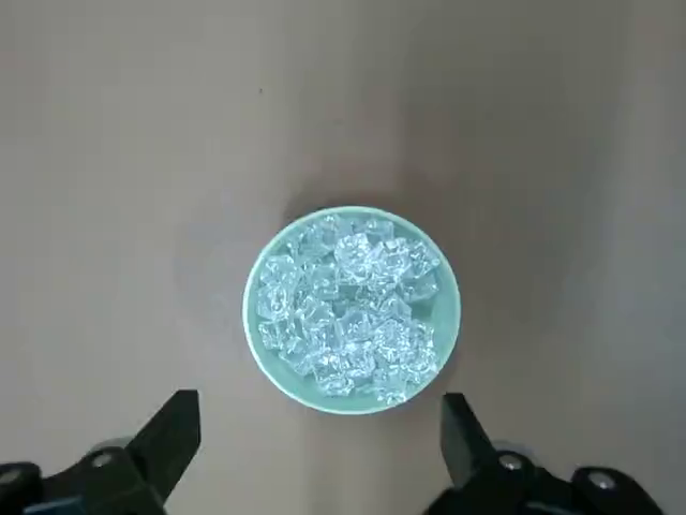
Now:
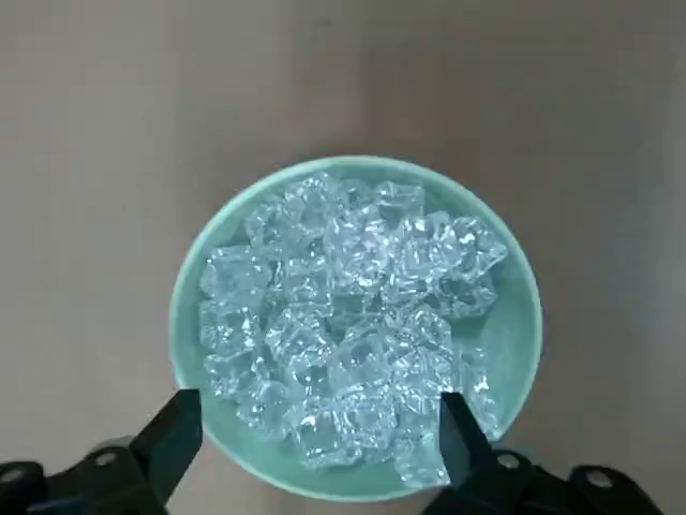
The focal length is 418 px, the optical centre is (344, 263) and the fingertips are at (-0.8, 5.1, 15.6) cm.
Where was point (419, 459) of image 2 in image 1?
[387, 385]
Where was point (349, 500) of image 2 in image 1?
[346, 413]
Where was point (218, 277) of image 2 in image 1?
[271, 273]
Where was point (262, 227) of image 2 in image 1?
[297, 244]
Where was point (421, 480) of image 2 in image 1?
[389, 399]
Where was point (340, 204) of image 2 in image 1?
[345, 231]
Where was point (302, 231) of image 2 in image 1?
[322, 246]
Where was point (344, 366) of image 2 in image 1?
[344, 330]
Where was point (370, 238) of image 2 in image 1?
[361, 252]
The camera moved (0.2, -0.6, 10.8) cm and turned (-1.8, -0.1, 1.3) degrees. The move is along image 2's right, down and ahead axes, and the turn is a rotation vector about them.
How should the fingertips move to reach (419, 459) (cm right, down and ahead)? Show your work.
Same point in image 1: (387, 385)
Lens distortion: small
Without the rotation = (387, 385) rotated by (1.8, 0.1, -1.3) degrees = (390, 370)
Disparity in y = 370 − 459 = -89 px
Pixels from centre = 370 − 263 = 107 px
Depth = (focal length × move down − pixels from centre × move ahead) / disparity = (418 × (-0.6) − 107 × 10.8) / (-89) = (-250.8 − 1155.6) / (-89) = -1406.4 / (-89) = 15.8 cm
Right of the camera = (x − centre x) × depth / focal length = (419 − 344) × 15.8 / 418 = 2.8 cm
Down from the camera = (y − centre y) × depth / focal length = (459 − 263) × 15.8 / 418 = 7.4 cm
Offset = (right, down, depth) − fingertips = (2.8, 7.4, 15.8) − (-0.8, 5.1, 15.6) = (3.6, 2.3, 0.2) cm
Would the fingertips close on that exact spot? no
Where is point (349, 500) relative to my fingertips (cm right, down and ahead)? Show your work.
Same point in image 1: (346, 413)
Lens distortion: small
Without the rotation = (346, 413) rotated by (1.8, 0.1, -1.3) degrees = (350, 398)
Disparity in y = 398 − 500 = -102 px
Pixels from centre = 398 − 263 = 135 px
Depth = (focal length × move down − pixels from centre × move ahead) / disparity = (418 × (-0.6) − 135 × 10.8) / (-102) = (-250.8 − 1458) / (-102) = -1708.8 / (-102) = 16.8 cm
Right of the camera = (x − centre x) × depth / focal length = (349 − 344) × 16.8 / 418 = 0.2 cm
Down from the camera = (y − centre y) × depth / focal length = (500 − 263) × 16.8 / 418 = 9.5 cm
Offset = (right, down, depth) − fingertips = (0.2, 9.5, 16.8) − (-0.8, 5.1, 15.6) = (1.0, 4.4, 1.2) cm
Would the fingertips close on that exact spot? no
